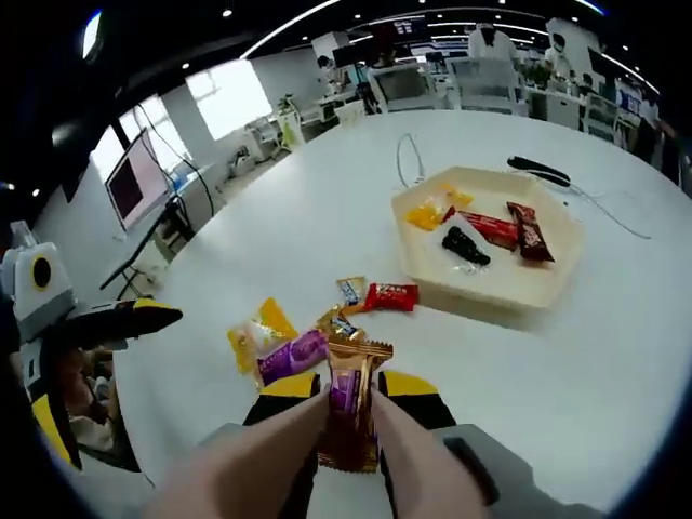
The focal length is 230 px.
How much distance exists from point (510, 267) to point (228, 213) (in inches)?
21.83

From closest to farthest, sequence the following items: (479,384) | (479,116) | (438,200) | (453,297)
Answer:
(479,384), (453,297), (438,200), (479,116)

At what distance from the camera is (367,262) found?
240 mm

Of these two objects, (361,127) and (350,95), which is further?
(350,95)

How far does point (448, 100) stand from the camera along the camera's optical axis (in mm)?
1287

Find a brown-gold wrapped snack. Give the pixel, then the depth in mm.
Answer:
(348, 406), 102 mm

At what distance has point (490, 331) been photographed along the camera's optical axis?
150 millimetres

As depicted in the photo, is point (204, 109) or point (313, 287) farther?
point (204, 109)

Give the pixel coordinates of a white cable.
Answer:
(406, 162)

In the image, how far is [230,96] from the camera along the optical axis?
3.398 m

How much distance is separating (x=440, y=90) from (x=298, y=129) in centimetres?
251.1

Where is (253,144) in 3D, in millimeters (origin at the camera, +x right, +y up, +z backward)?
(-1886, 2412, -3722)

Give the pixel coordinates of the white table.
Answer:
(606, 357)

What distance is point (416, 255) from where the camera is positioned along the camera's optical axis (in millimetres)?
213

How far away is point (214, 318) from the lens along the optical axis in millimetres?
253

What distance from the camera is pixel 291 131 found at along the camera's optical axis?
320.5 cm

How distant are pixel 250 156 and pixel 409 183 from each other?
15.388ft

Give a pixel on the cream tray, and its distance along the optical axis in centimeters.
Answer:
(492, 297), 14.0 centimeters

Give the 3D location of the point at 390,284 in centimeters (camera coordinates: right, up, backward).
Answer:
(3.6, -1.5, -19.8)

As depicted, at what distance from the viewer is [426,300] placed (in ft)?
0.617

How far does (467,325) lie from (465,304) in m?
0.020
